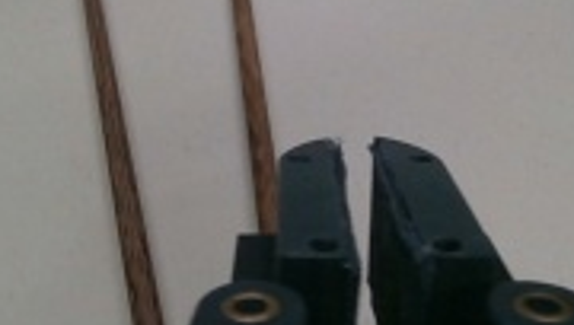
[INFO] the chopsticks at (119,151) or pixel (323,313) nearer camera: pixel (323,313)
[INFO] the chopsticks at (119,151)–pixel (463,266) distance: 10.7 cm
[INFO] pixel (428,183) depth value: 8.9 cm
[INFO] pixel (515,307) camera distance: 7.0 cm
